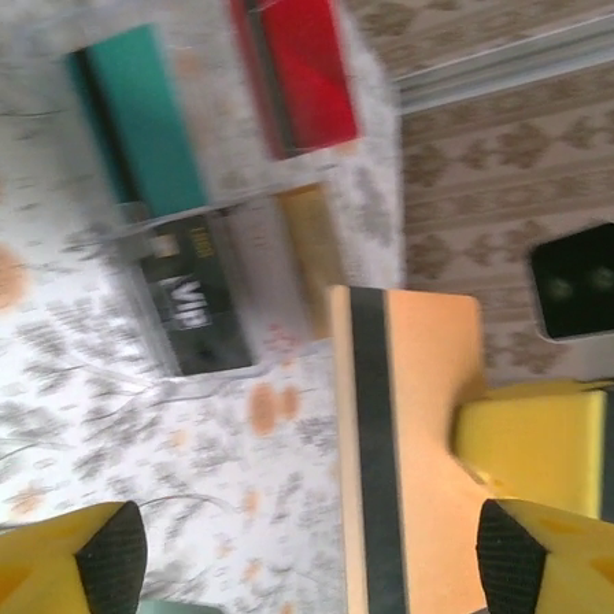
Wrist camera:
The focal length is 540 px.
(1) With the gripper at the image centre, which of its sides is less likely to bump the tan-orange card at pixel column 406, row 468, right or left?
Solution: left
(2) If a person looks straight into the lens, is the teal card at pixel column 147, row 124 on their right side relative to the red card at pixel column 309, row 70?
Solution: yes
(3) To reach the dark card at pixel column 193, row 293 starting at the red card at pixel column 309, row 70, which would be the wrong way to move in the image, left or right?
Solution: right
(4) If a crop box centered on the dark card at pixel column 193, row 293 were slid until it was centered on the tan-orange card at pixel column 406, row 468, would it slide left or right?
Solution: right
(5) If the camera were focused on the red card at pixel column 309, row 70, would switching to the tan-orange card at pixel column 406, row 468 mean focusing farther away?
Solution: no
(6) If a waterline drawn on the image rose steadily from its bottom edge, which of the tan-orange card at pixel column 406, row 468 or the red card at pixel column 309, row 70 would it reach last?
Solution: the red card
